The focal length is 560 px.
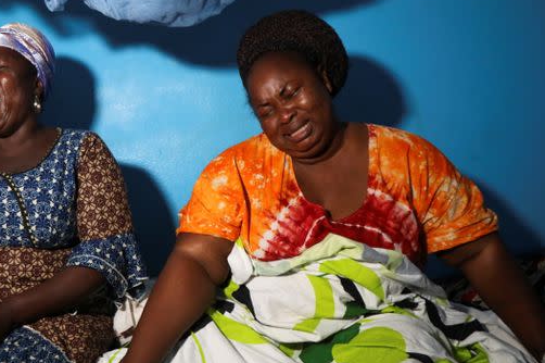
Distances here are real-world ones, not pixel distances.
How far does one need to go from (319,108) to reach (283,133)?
10cm

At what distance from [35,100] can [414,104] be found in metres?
1.42

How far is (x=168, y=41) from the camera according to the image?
206cm

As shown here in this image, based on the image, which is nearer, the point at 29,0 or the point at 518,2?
the point at 29,0

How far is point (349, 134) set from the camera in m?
1.46

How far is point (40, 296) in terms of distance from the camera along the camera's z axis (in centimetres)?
128

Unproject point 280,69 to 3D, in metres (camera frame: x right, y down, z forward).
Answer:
(0.02, -0.26, 1.35)

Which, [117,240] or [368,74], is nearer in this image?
[117,240]

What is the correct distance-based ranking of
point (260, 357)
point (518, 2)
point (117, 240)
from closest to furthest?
point (260, 357)
point (117, 240)
point (518, 2)

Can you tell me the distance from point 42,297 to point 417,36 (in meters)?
1.67

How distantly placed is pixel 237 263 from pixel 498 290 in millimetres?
643

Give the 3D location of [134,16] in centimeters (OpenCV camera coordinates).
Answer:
(-41, -49, 166)

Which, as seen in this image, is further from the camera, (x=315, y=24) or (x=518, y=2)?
(x=518, y=2)

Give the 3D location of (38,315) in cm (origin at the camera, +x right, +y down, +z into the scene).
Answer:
(-56, 32, 128)

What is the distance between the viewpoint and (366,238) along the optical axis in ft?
4.52

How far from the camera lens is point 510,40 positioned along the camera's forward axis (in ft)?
7.68

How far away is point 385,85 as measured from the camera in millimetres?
2235

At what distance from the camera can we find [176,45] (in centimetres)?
207

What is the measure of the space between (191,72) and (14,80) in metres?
0.75

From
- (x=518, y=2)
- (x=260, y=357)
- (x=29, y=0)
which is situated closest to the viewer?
(x=260, y=357)

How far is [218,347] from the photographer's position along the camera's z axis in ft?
4.03

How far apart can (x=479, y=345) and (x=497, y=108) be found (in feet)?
4.22

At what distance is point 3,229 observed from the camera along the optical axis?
139 centimetres
